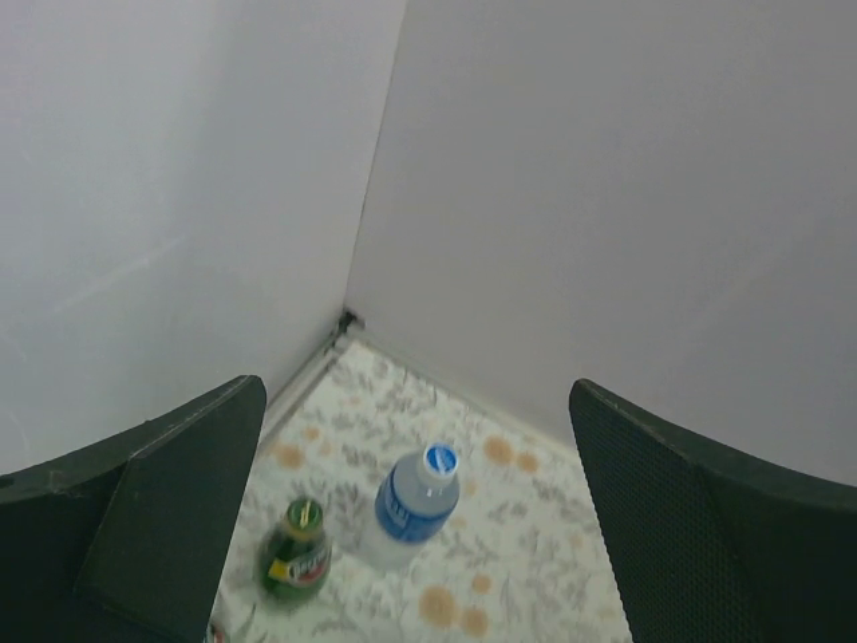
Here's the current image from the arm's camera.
How far should the end effector advance along its axis to be level with the bottle at [418, 494]?
A. 8.5 cm
B. 5.2 cm
C. 3.2 cm
D. 2.0 cm
Answer: A.
